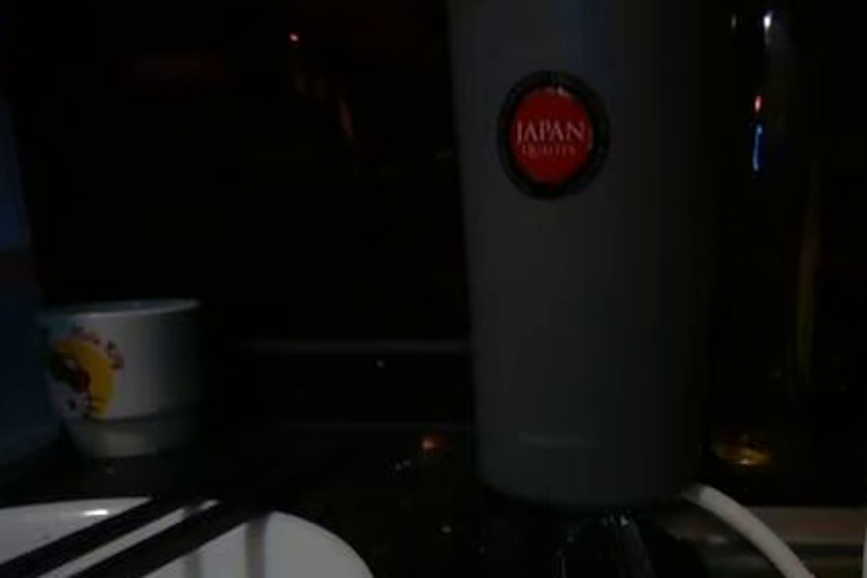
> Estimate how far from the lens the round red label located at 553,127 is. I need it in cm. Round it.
33 centimetres.
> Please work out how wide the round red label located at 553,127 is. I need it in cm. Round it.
4 centimetres.
